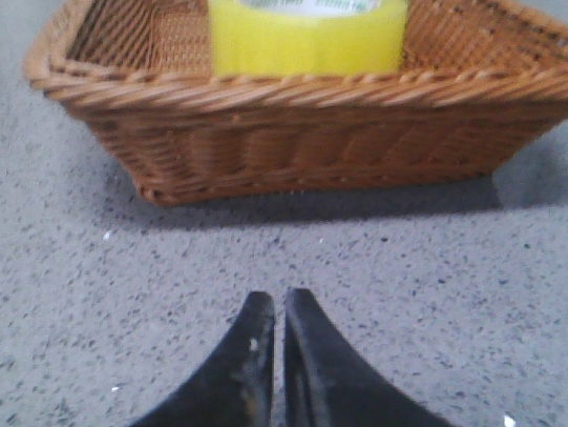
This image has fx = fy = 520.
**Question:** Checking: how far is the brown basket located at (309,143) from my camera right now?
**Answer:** The depth of the brown basket located at (309,143) is 0.205 meters.

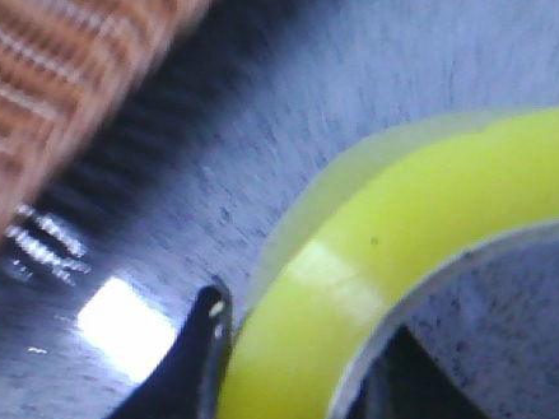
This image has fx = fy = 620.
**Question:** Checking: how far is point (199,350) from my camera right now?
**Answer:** The depth of point (199,350) is 0.090 meters.

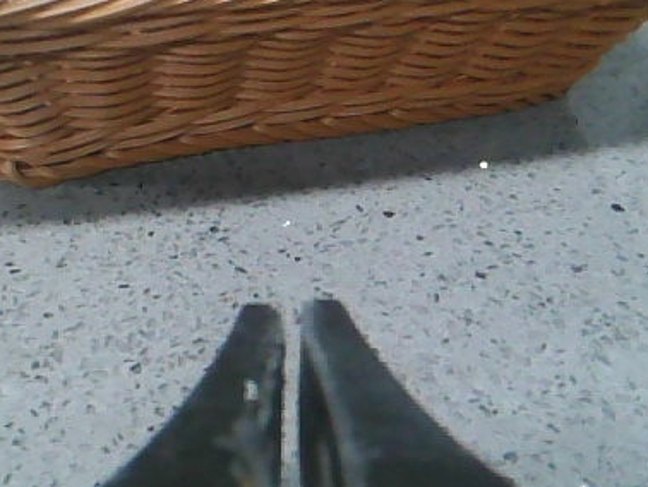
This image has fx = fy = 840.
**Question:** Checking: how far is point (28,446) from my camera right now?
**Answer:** The depth of point (28,446) is 0.158 meters.

